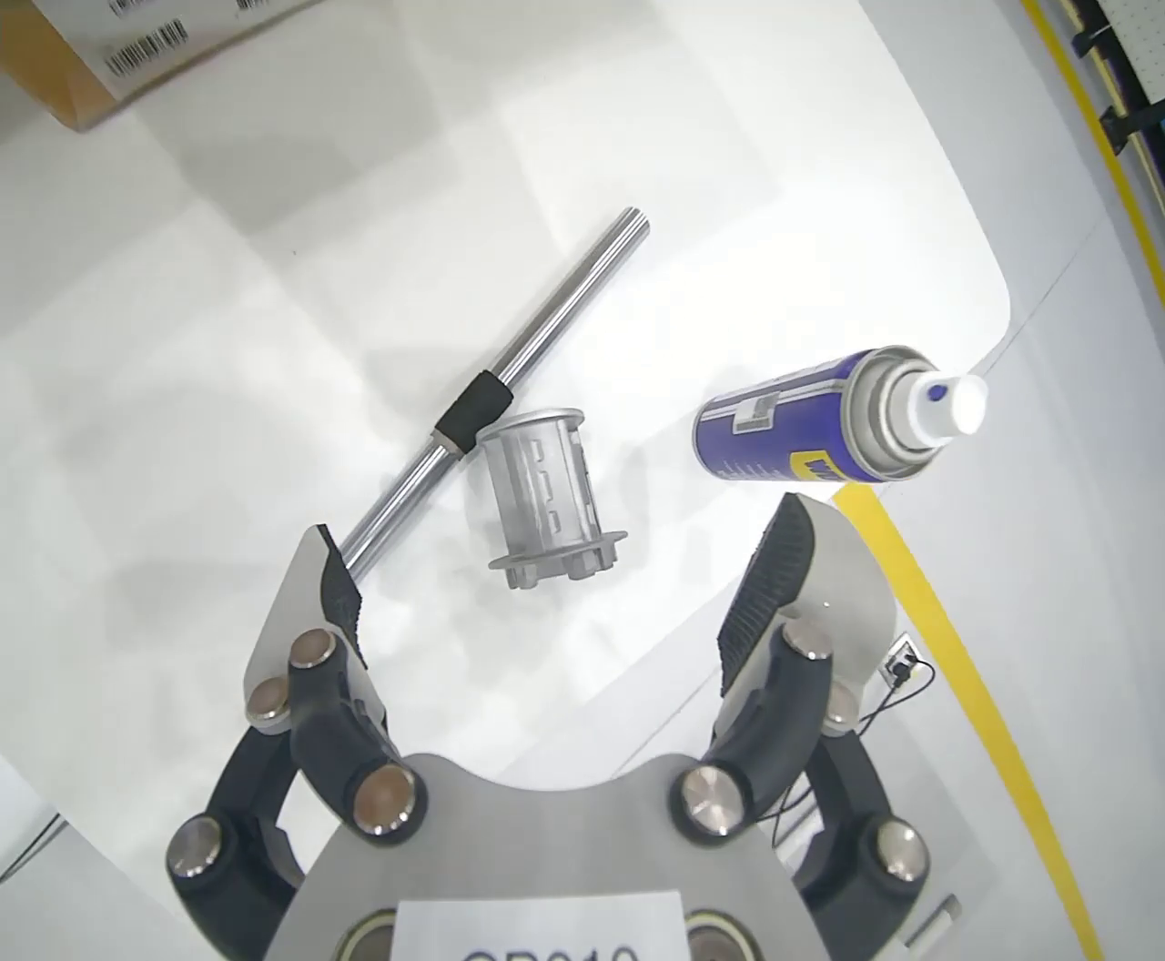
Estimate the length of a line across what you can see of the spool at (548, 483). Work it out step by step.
Actual span: about 7.2 cm
Edges: (536, 412), (564, 575)
Span in the image = sqrt((564 - 536)^2 + (575 - 412)^2) = 165 px
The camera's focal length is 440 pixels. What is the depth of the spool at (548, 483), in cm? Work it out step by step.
Distance from the camera = focal length * actual span / span in the image = 440 * 7.2 / 165 = 19.2 cm
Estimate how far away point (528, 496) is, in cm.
19.3
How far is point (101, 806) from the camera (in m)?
0.181
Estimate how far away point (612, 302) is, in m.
0.223
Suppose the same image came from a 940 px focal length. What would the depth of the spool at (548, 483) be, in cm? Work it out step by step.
Distance from the camera = focal length * actual span / span in the image = 940 * 7.2 / 165 = 41.0 cm
